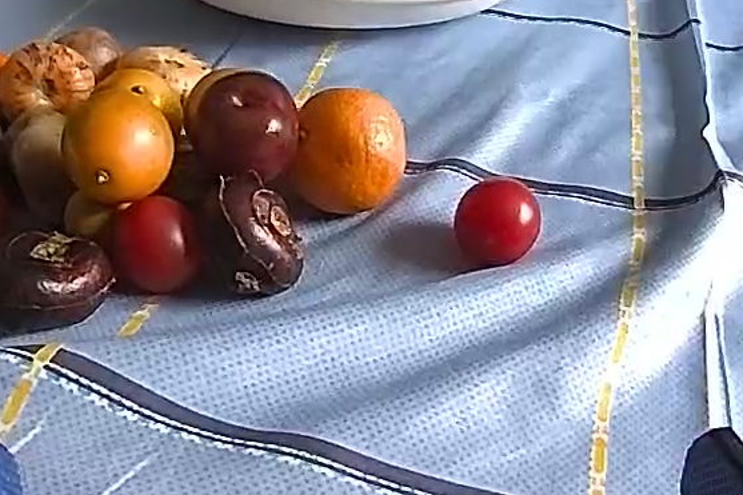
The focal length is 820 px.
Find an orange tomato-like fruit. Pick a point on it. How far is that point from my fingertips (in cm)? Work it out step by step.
Where the fingertips would meet: pixel (362, 436), depth ≈ 12.9 cm
Orange tomato-like fruit: pixel (354, 150), depth ≈ 29.5 cm
Ahead = object depth - fingertip depth = 29.5 - 12.9 = 16.6 cm
Right of the fingertips ≈ -0.2 cm
Down from the fingertips ≈ -5.8 cm
Total distance = √(ahead² + right² + down²) = √(16.6² + (-0.2)² + (-5.8)²) = 17.6 cm
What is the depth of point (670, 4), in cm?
47.9
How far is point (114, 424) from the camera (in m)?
0.214
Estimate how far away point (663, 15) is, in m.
0.473
